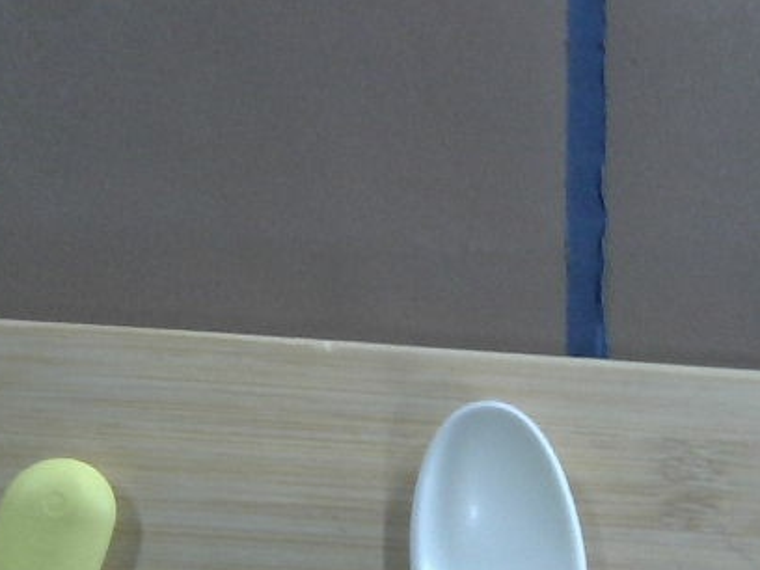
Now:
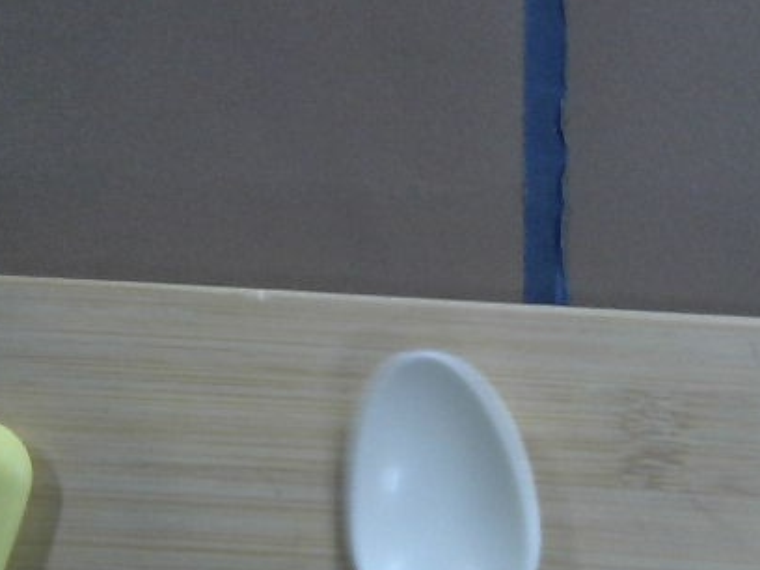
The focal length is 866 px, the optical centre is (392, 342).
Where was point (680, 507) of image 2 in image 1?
[716, 548]
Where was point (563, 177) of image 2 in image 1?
[603, 238]
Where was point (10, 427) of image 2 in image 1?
[96, 466]
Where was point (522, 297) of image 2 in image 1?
[565, 349]
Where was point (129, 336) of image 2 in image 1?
[205, 382]
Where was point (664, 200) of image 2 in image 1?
[696, 260]
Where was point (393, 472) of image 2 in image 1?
[452, 512]
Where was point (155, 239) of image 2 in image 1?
[224, 289]
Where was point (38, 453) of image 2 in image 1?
[121, 491]
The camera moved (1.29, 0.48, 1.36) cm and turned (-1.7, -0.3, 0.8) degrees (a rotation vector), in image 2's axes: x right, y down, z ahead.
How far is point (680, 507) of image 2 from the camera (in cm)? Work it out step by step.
Match in image 1: (716, 548)
Lens distortion: small
With the camera's turn undone = (716, 548) rotated by (1.7, 0.3, -0.8) degrees = (722, 517)
Shift in x = 722 - 680 = 42 px
Pixels from centre = 722 - 392 = 330 px
Depth = (focal length * move right - pixels from centre * move ahead) / shift = (866 * 1.29 - 330 * 1.36) / 42 = (1117.14 - 448.8) / 42 = 668.34 / 42 = 15.9 cm
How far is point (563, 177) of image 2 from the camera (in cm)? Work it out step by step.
Match in image 1: (603, 238)
Lens distortion: small
With the camera's turn undone = (603, 238) rotated by (1.7, 0.3, -0.8) degrees = (607, 209)
Shift in x = 607 - 563 = 44 px
Pixels from centre = 607 - 392 = 215 px
Depth = (focal length * move right - pixels from centre * move ahead) / shift = (866 * 1.29 - 215 * 1.36) / 44 = (1117.14 - 292.4) / 44 = 824.74 / 44 = 18.7 cm
